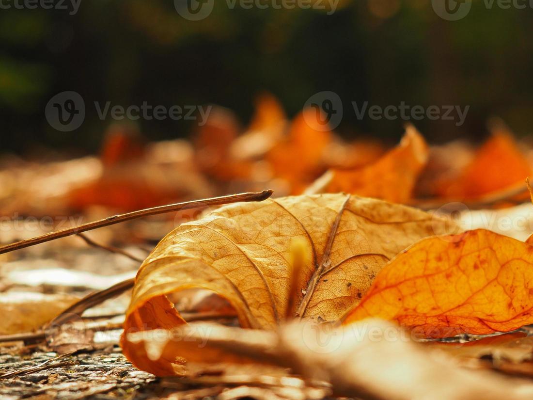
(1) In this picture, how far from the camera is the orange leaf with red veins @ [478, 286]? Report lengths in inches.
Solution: The orange leaf with red veins @ [478, 286] sits about 7 inches away.
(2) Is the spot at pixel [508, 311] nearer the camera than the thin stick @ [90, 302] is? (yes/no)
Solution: Yes
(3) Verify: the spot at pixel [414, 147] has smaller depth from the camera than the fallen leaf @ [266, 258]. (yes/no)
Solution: No
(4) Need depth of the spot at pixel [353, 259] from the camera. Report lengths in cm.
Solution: I'd estimate 19 centimetres.
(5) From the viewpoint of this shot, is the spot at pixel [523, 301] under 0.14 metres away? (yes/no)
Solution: No
